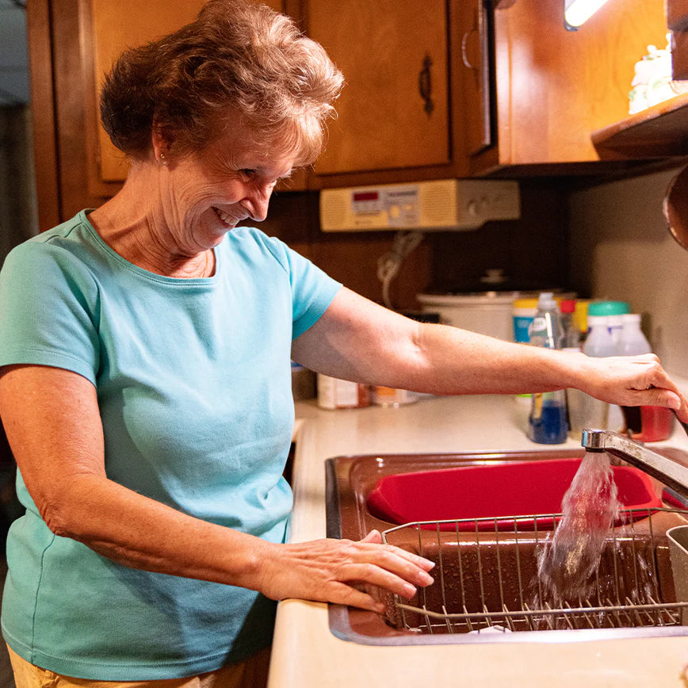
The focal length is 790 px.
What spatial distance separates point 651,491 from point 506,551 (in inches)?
11.7

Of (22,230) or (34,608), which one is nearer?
(34,608)

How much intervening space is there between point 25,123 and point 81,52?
3.88 meters

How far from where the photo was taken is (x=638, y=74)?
1.29 metres

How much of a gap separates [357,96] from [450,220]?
410 millimetres

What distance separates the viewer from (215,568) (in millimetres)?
749

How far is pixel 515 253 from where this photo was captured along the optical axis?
2416 millimetres

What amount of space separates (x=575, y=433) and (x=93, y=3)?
1.68m

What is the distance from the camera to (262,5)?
94cm

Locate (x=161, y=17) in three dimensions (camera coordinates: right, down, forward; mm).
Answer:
(-493, -879, 2129)

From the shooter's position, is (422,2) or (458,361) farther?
(422,2)

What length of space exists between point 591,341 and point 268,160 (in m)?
0.81

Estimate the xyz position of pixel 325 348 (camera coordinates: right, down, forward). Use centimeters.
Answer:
(-3, 1, 122)

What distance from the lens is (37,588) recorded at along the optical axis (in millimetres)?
930

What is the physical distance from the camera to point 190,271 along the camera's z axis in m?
1.02

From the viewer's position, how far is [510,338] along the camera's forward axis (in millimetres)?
2000

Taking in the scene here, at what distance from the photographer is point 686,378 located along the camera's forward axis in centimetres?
146

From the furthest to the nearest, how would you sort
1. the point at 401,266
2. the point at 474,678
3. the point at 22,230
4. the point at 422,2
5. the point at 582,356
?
the point at 22,230 > the point at 401,266 > the point at 422,2 > the point at 582,356 > the point at 474,678

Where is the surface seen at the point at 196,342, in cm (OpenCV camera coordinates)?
(-18, 0, 98)

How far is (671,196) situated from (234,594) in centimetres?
83

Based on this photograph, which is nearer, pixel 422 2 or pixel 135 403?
pixel 135 403

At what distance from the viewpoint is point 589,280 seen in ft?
7.18

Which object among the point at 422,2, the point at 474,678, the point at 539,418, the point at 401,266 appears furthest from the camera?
the point at 401,266
